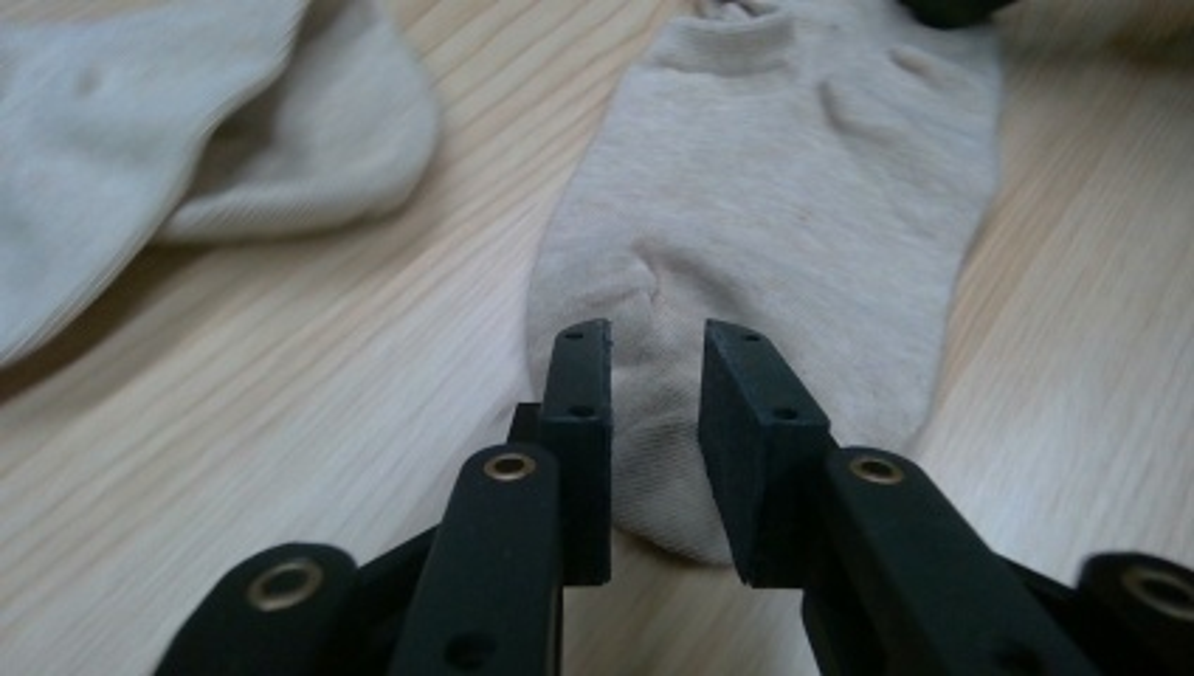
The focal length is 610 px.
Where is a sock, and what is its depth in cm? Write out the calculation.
Pixel: (781, 190)
Edges: (557, 210), (943, 324)
Apparent size = √((943 - 557)² + (324 - 210)²) = 402 px
True size ≈ 7.8 cm
Distance = focal length × true size / apparent size = 610 × 7.8 / 402 = 11.8 cm
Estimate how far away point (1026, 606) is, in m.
0.048
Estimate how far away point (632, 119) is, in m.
0.135
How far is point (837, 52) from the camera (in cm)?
14.9
